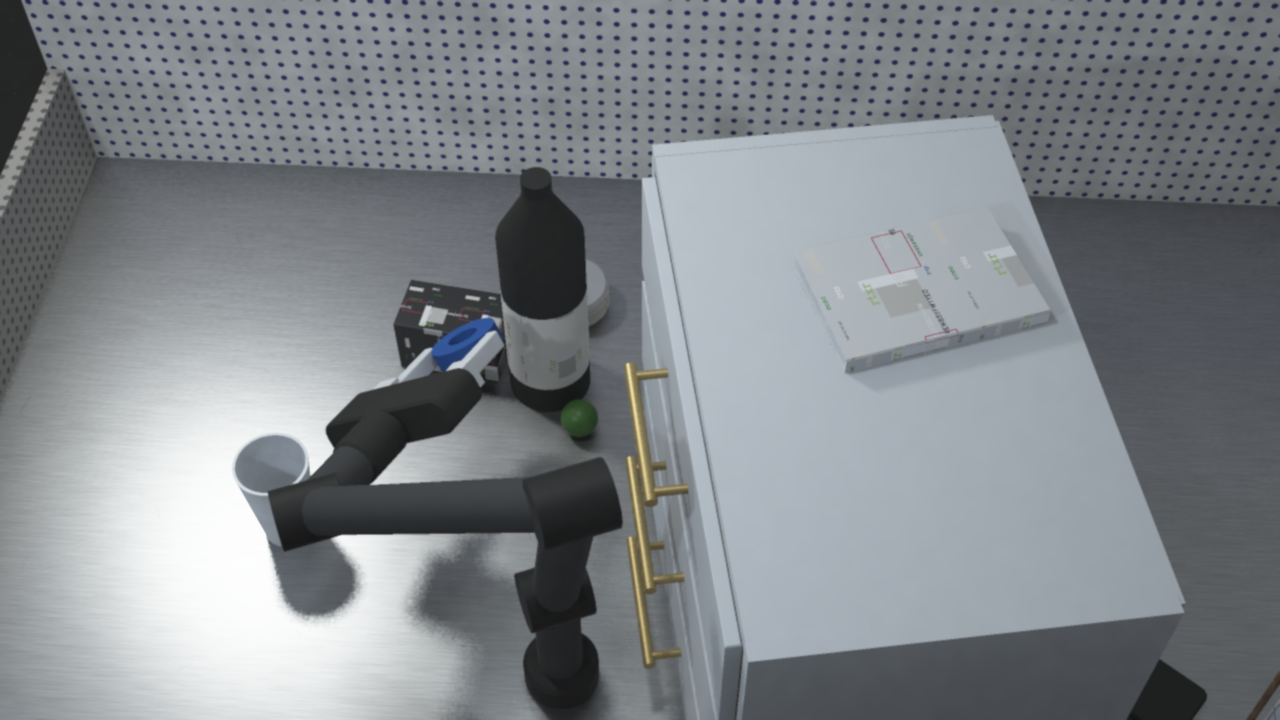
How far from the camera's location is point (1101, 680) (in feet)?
3.744

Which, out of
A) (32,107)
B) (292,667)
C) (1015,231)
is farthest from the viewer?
(32,107)

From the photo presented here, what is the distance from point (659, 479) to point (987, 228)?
0.402 metres

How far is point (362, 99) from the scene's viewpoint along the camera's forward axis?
72.55 inches

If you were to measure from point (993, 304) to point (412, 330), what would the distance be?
690 mm

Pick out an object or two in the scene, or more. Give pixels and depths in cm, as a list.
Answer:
- ball [579,418]: 164.9 cm

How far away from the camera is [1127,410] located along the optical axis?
1700 millimetres

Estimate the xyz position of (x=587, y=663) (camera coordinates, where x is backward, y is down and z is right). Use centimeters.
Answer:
(-147.2, 28.4, -4.9)

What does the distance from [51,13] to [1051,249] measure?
1.177m

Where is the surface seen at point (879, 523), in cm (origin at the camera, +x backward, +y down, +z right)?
(-111.8, 11.6, 17.0)

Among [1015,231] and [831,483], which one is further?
[1015,231]

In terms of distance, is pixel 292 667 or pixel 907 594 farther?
pixel 292 667

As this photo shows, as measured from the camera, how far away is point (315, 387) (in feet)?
5.642

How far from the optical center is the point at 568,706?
4.837 ft

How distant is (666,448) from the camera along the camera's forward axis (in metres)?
1.378

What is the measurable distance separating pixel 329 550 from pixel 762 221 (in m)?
0.592

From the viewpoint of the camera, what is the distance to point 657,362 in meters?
1.401

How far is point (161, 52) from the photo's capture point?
180.4cm
